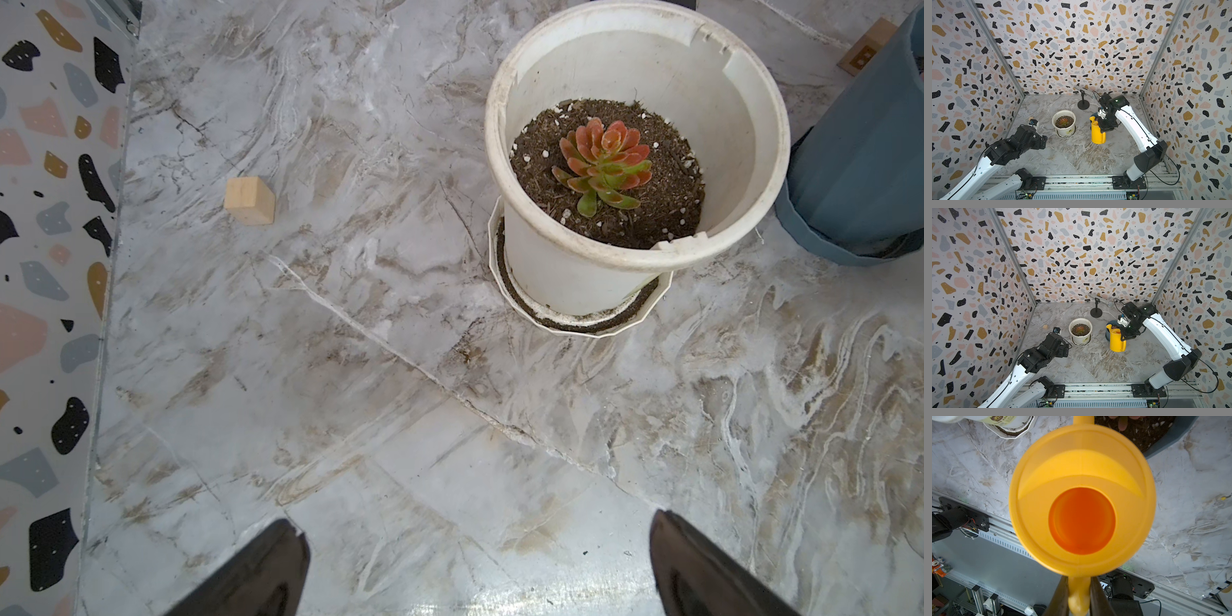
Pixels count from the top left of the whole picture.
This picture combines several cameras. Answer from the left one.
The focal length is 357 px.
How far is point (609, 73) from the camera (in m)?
0.245
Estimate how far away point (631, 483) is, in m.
0.286
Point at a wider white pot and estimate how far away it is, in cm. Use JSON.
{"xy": [494, 166], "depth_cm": 19.7}
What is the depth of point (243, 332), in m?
0.325
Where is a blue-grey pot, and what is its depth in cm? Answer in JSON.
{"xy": [880, 166], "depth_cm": 25.0}
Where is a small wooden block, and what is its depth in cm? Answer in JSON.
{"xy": [250, 200], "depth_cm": 32.4}
